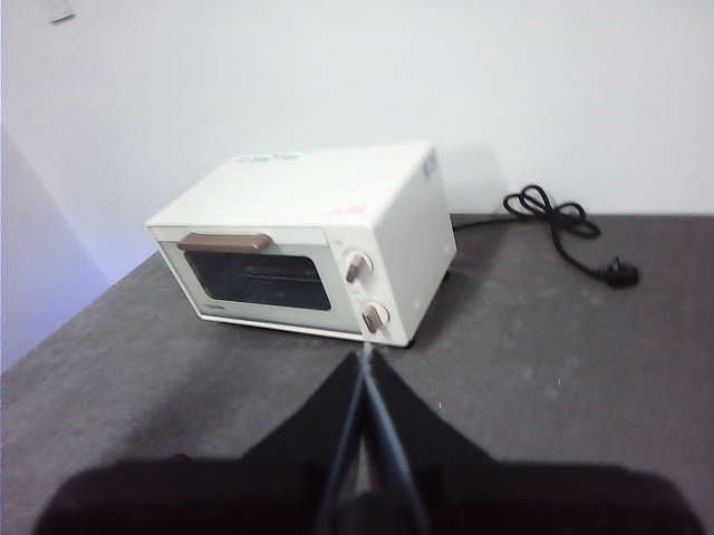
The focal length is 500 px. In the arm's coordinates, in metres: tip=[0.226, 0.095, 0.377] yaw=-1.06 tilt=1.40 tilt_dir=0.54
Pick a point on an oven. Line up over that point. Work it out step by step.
Oven: at (318, 239)
Where the gripper would land: below the image
Gap right in the image ~ -0.084 m
Gap up in the image ~ 0.399 m
Image right, in the arm's axes = (cos(yaw), sin(yaw)) = (cos(-1.06), sin(-1.06)) = (0.489, -0.872)
Image up, in the arm's axes = (-sin(yaw), cos(yaw)) = (0.872, 0.489)
Move = gap right * image right + gap up * image up = -0.084 * (0.489, -0.872) + 0.399 * (0.872, 0.489) = (0.307, 0.268) m
Target = tip + move = (0.226, 0.095) + (0.307, 0.268) = (0.533, 0.363) m
Distance to move = sqrt(0.307**2 + 0.268**2) = 0.408 m
Lined up already (within 0.02 m)? 0.408 >= 0.02, so no
